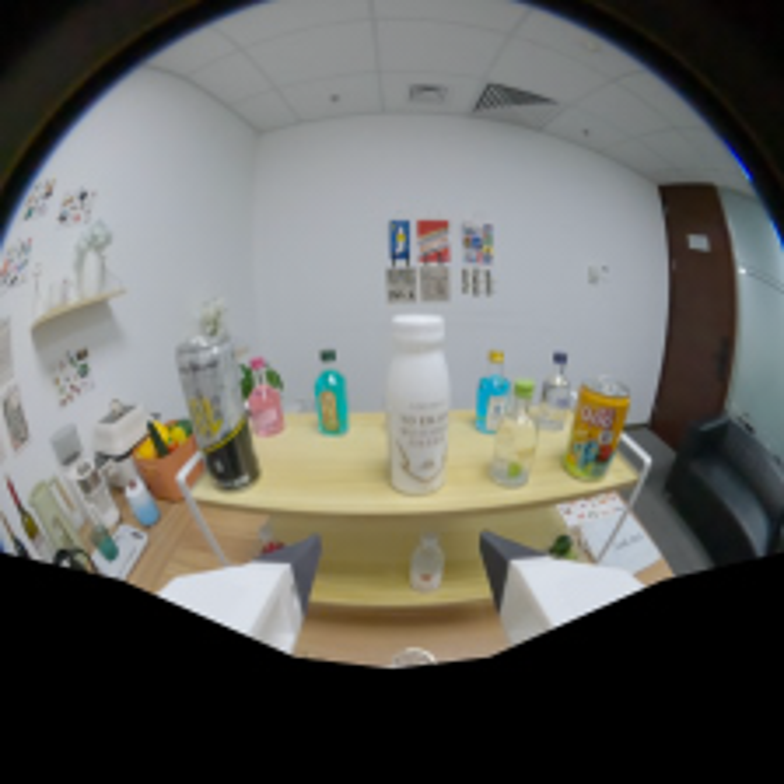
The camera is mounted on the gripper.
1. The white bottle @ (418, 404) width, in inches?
1.9 inches
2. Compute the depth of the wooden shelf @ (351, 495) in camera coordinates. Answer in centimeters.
26.2 centimeters
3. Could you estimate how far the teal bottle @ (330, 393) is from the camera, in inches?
13.5 inches
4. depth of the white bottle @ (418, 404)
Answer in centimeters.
22.7 centimeters
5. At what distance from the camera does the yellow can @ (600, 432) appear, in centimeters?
22.8 centimeters
